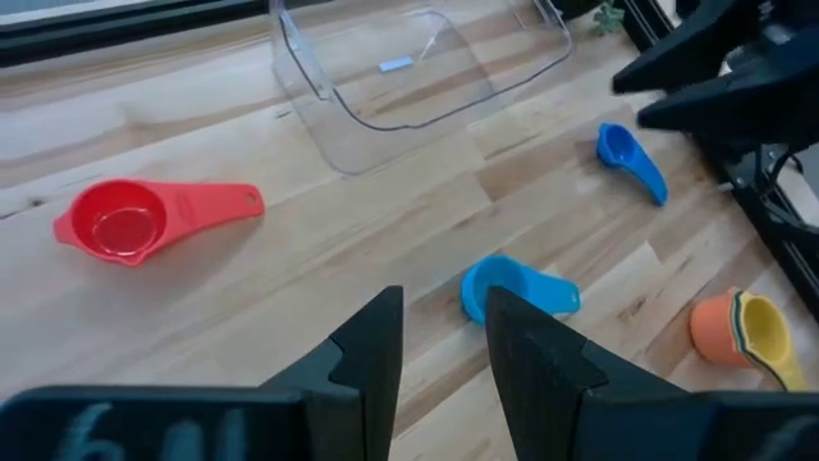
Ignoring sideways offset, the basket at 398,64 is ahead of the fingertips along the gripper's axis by 392 mm.
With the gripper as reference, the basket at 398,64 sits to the left.
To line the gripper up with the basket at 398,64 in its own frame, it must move 75 mm up.
